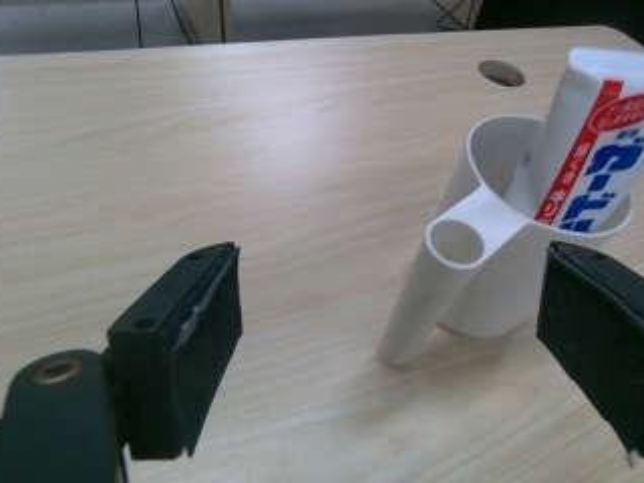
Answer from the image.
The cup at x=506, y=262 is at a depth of 18 centimetres.
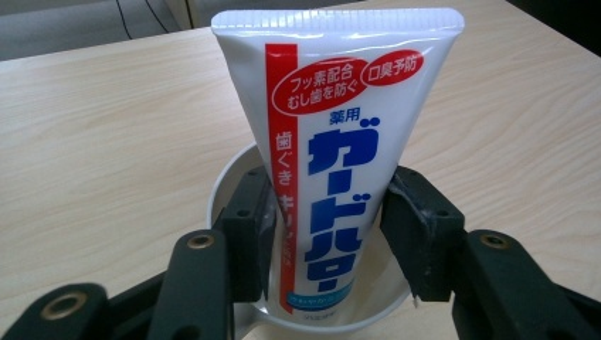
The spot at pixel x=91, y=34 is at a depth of 137 centimetres.
